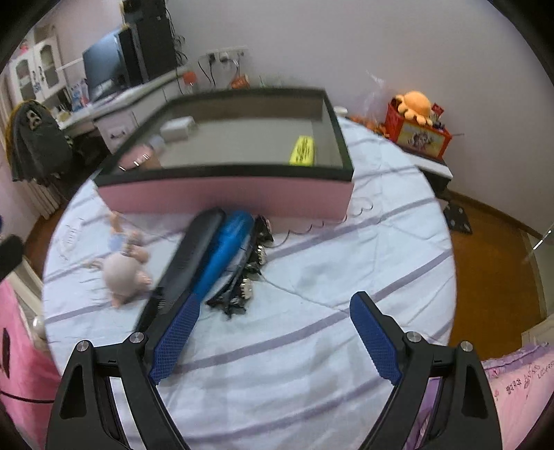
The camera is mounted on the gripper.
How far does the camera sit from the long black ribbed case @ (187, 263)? 15.4 cm
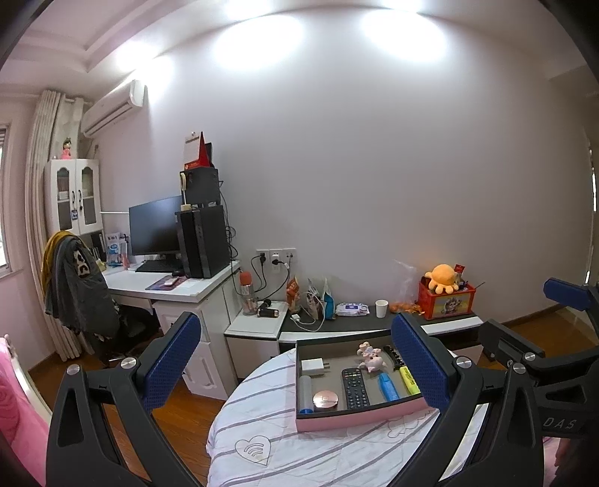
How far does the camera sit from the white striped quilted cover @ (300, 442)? 29.5 cm
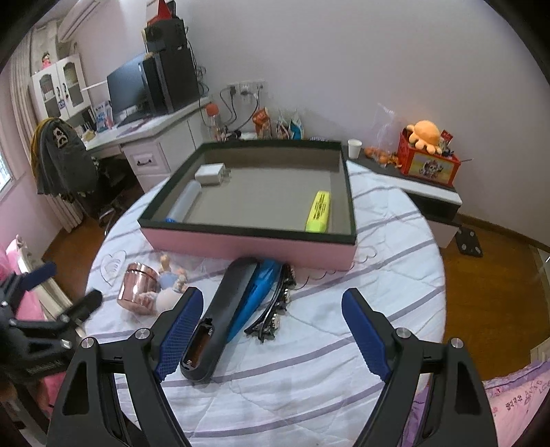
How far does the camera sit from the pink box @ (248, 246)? 23.8 cm
